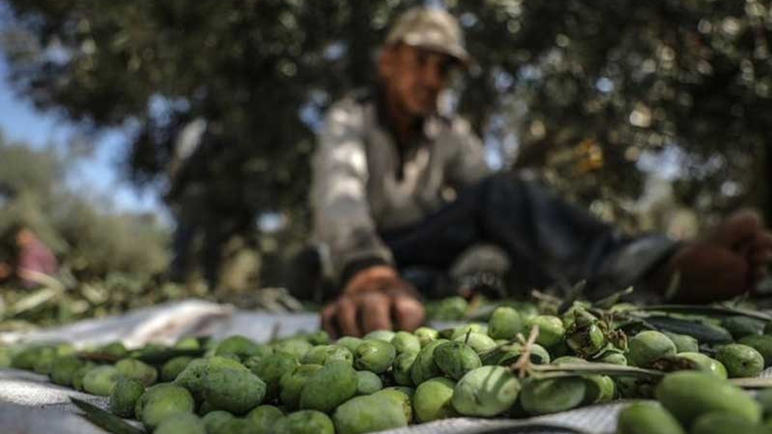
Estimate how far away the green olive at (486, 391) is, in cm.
23.0
